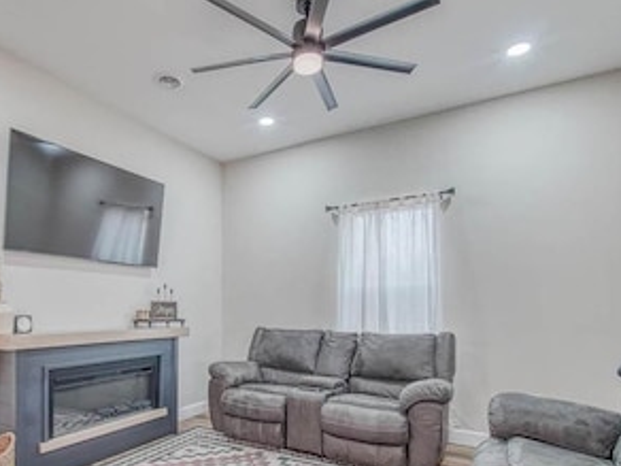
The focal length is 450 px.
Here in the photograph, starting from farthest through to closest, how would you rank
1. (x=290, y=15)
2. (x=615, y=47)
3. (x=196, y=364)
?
(x=196, y=364), (x=615, y=47), (x=290, y=15)

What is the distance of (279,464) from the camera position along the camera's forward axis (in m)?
2.90

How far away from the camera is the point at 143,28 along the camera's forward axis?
9.37 ft

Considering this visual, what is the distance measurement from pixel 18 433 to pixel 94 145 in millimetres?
2244

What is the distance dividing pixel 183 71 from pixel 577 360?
349 cm

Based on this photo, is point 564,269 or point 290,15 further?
point 564,269

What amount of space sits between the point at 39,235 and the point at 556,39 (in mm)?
3553

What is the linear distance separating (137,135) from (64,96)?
736 mm

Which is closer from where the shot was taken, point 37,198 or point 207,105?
point 37,198

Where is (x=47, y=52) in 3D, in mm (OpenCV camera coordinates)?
(-1752, -1145, 3021)

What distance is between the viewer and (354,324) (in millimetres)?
4120

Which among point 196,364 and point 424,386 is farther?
point 196,364

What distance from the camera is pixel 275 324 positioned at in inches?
178

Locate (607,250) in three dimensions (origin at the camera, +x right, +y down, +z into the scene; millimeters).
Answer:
(2028, 185, 3513)

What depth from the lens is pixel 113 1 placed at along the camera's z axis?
262 centimetres

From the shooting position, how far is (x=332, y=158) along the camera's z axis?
457 centimetres

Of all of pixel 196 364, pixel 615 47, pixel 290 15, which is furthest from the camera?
pixel 196 364

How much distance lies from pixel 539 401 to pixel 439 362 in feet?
3.62

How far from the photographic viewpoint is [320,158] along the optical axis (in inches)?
182

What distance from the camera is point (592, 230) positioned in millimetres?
3574

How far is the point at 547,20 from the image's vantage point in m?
3.08

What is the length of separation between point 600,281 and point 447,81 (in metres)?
1.80

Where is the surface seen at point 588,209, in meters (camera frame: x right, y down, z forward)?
(1.92, -0.10, 3.61)
